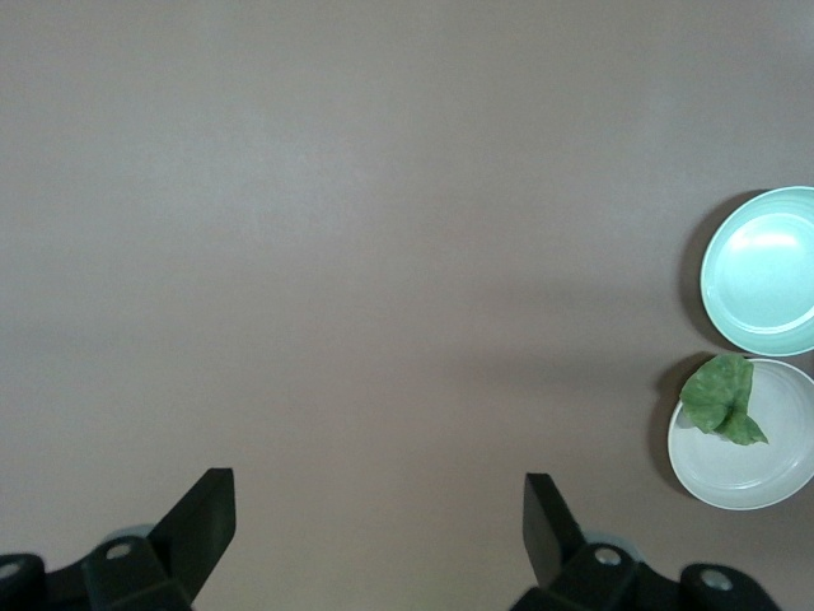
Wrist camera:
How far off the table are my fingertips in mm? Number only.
451

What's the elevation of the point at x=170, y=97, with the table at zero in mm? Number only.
0

